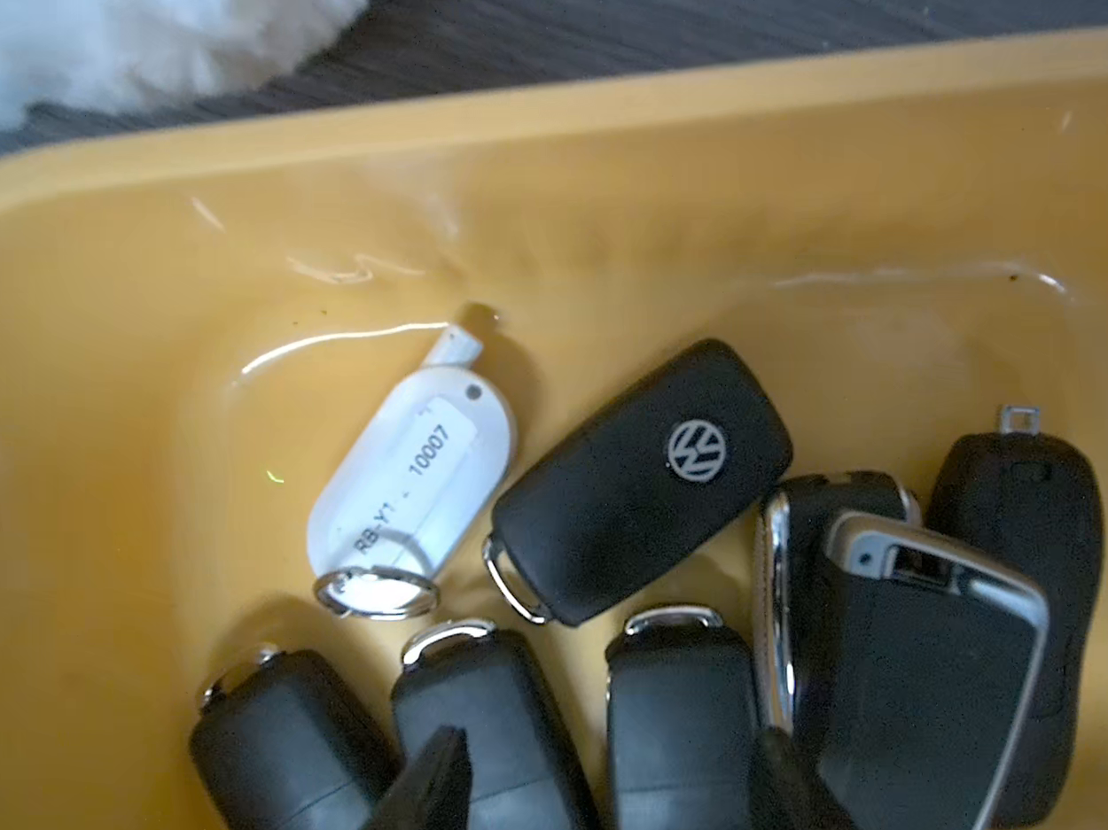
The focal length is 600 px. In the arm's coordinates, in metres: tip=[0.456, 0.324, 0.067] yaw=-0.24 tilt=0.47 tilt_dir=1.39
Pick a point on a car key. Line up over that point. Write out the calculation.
Car key: at (681, 764)
Spot straight below the gripper: (636, 684)
Error right in the image ~ 0.009 m
Error up in the image ~ -0.015 m
Image right, in the arm's axes = (cos(yaw), sin(yaw)) = (cos(-0.24), sin(-0.24)) = (0.971, -0.238)
Image up, in the arm's axes = (-sin(yaw), cos(yaw)) = (0.238, 0.971)
Move = error right * image right + error up * image up = 0.009 * (0.971, -0.238) + (-0.015) * (0.238, 0.971) = (0.005, -0.017) m
New position = tip + move = (0.456, 0.324) + (0.005, -0.017) = (0.461, 0.307) m
Length of the move = sqrt(0.005**2 + (-0.017)**2) = 0.018 m
Lined up before moving (within 0.02 m)? 0.018 < 0.02, so yes
